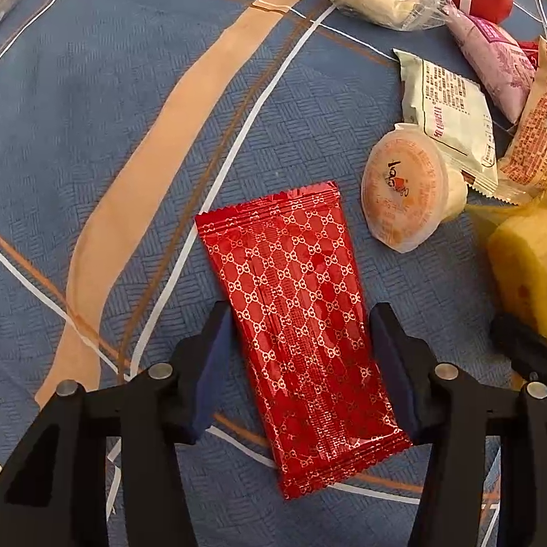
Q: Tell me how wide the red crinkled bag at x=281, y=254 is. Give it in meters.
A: about 0.043 m
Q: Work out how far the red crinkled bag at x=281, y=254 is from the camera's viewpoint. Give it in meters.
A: about 0.113 m
